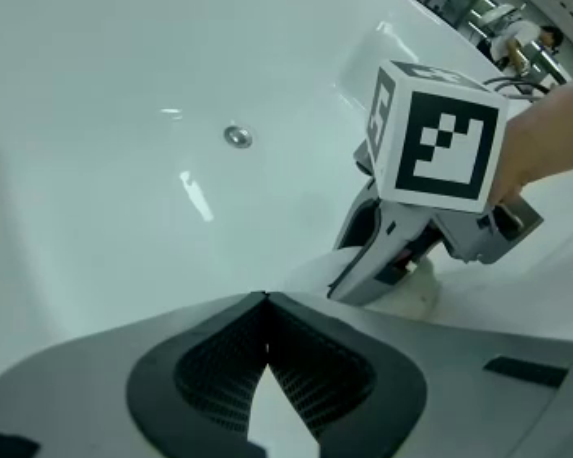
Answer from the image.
Estimate how far from the lens the spot at (x=267, y=154) is. Report lengths in inches.
Approx. 20.5 in
Using depth, how far is the spot at (x=267, y=154) from the spot at (x=381, y=295) (inches)?
Approx. 16.2 in
Estimate the camera's range to the spot at (x=345, y=22). Report lengths in inches.
Approx. 22.3 in
Say how far the spot at (x=357, y=30) is from the spot at (x=345, y=22). Report lengths in inches.
Approx. 4.1 in
If I drew a straight line from the spot at (x=111, y=110) to the spot at (x=409, y=41), how long would it be (inches)?
Approx. 35.8 in
Is the spot at (x=246, y=243) less than 9 in from the camera? Write 1 for yes and 0 for no.
0
